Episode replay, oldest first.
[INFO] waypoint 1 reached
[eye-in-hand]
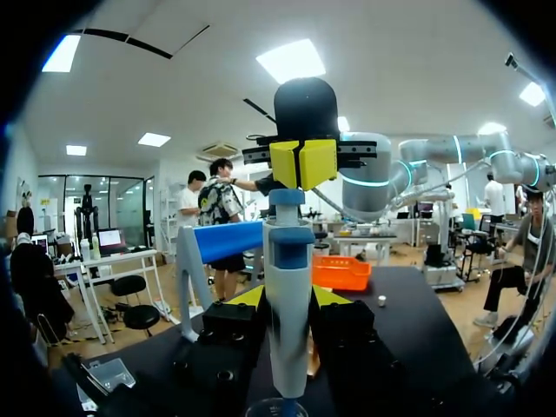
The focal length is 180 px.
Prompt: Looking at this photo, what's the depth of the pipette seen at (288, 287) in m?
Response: It's about 0.09 meters away.

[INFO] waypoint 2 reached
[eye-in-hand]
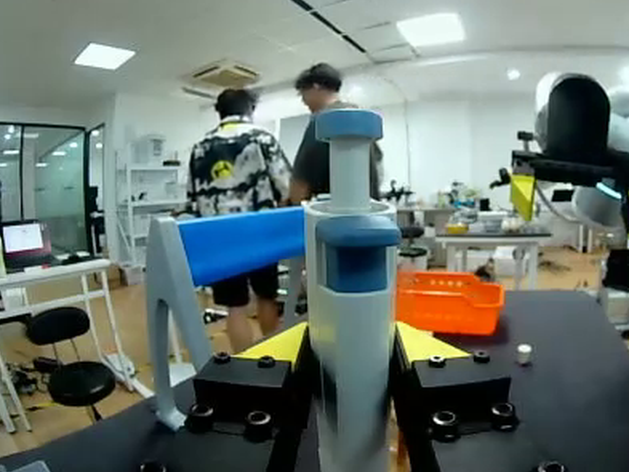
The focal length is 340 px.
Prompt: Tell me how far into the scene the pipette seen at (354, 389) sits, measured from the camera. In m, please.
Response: Maybe 0.10 meters.

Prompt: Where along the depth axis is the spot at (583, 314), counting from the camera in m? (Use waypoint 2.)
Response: I'd say 0.57 meters.

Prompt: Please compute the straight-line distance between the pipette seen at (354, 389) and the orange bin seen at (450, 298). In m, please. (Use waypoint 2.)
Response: approx 0.56 meters

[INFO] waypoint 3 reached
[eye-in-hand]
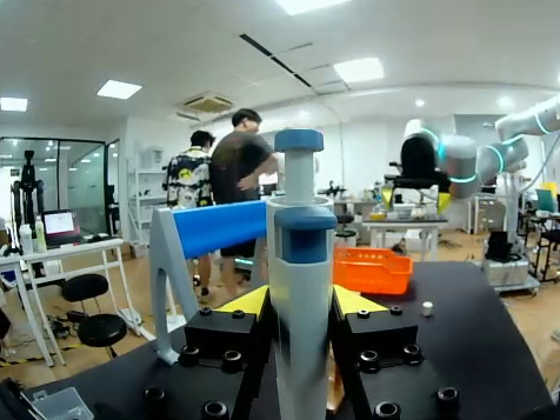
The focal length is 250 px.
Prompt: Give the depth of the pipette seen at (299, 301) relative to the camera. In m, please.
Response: It's about 0.09 meters away.

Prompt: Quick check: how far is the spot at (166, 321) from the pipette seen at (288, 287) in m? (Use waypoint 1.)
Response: approx 2.05 meters

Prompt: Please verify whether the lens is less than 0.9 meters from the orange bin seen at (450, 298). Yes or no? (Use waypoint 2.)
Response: Yes

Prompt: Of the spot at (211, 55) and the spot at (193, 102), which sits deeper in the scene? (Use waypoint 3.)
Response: The spot at (193, 102), I'd say.

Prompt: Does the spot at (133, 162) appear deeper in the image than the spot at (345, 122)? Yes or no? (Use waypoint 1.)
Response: Yes

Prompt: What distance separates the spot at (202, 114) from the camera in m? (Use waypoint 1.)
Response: About 2.35 meters.

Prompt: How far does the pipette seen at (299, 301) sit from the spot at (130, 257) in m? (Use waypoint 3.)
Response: Straight line: 4.51 meters.

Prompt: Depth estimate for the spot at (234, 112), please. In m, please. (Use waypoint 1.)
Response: That's 2.48 meters.

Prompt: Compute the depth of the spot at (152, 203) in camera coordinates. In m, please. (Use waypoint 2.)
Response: It's 4.39 meters away.

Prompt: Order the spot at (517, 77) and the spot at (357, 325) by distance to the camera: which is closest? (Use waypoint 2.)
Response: the spot at (357, 325)

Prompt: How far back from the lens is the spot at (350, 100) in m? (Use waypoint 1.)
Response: 2.21 meters or so.

